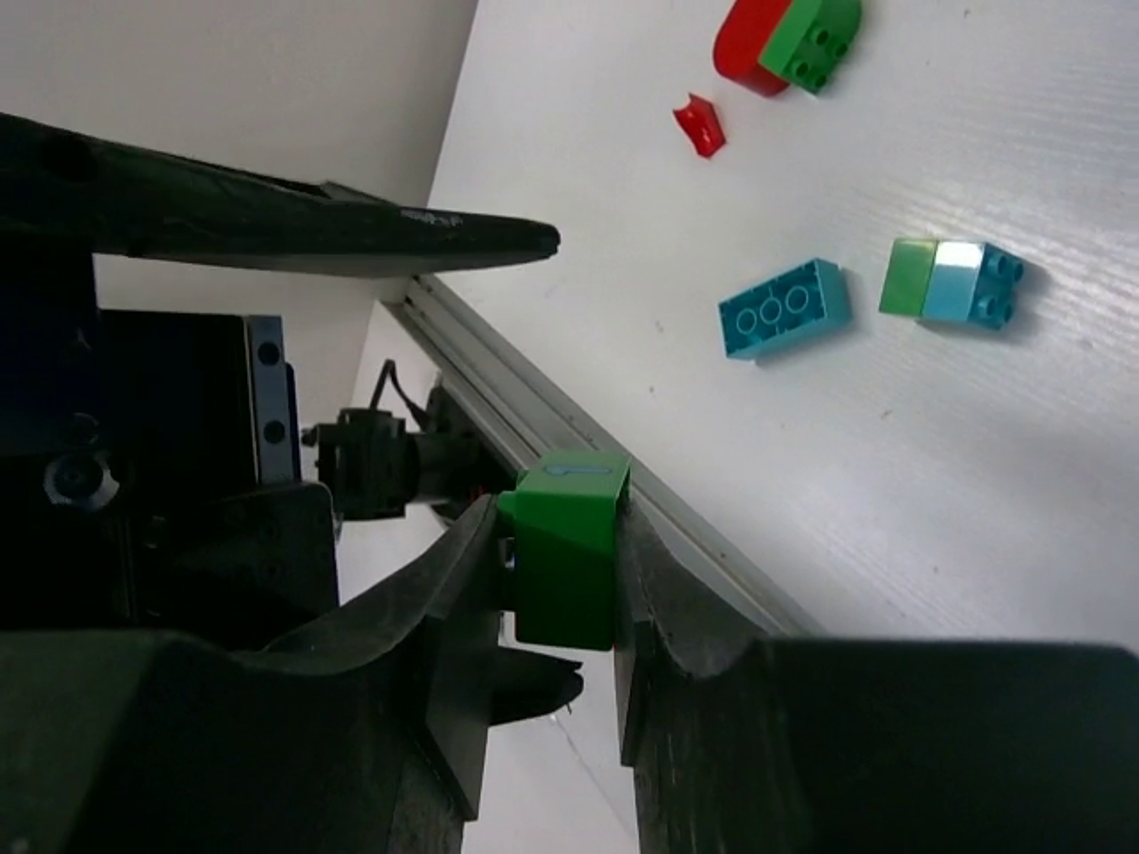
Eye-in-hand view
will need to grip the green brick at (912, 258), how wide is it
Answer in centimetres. 1.7 cm.
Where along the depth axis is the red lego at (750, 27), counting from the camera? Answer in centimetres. 35.8 cm.
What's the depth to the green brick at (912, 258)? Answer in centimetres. 28.7 cm.
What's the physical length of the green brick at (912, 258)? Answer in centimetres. 3.0 cm.
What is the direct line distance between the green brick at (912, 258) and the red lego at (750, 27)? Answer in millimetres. 162 mm.
